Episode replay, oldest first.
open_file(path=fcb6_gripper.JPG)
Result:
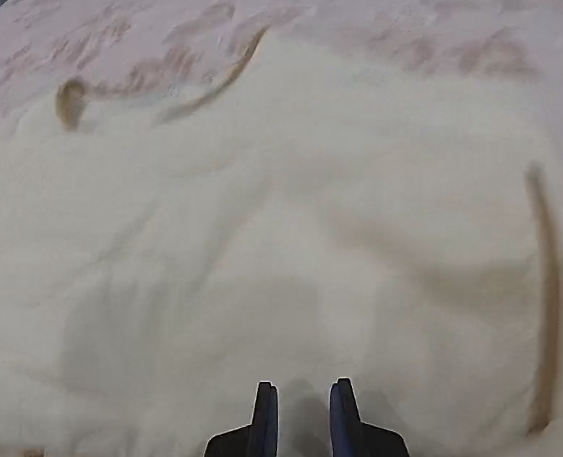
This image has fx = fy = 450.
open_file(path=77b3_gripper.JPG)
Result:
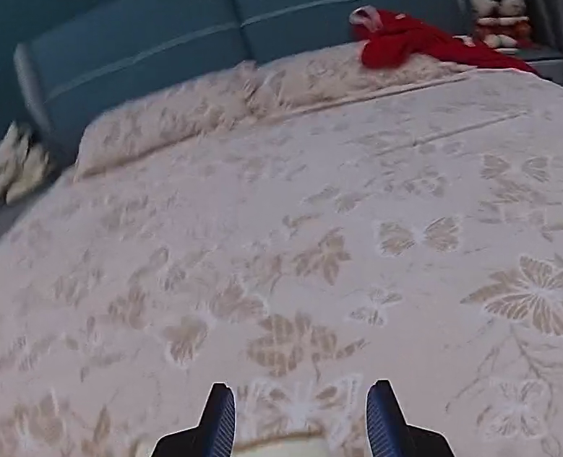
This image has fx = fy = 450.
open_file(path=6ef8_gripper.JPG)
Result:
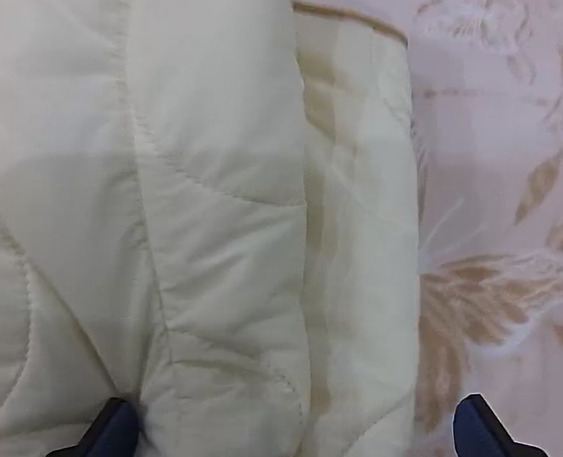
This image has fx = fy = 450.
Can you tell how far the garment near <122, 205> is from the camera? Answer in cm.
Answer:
9.7
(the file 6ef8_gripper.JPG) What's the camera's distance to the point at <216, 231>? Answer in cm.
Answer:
9.8
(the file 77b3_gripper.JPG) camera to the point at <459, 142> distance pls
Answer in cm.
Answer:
85.4
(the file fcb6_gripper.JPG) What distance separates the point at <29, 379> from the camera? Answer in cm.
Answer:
17.5
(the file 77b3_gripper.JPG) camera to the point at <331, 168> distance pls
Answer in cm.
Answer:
88.6
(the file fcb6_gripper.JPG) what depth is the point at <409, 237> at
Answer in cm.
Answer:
20.2
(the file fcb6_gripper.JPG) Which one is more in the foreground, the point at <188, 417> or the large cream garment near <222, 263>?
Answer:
point at <188, 417>
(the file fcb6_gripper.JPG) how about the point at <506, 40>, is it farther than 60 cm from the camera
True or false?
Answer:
False
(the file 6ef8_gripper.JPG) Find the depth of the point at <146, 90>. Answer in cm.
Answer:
9.7
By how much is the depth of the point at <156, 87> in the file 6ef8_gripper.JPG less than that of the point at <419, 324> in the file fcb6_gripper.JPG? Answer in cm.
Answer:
7.8
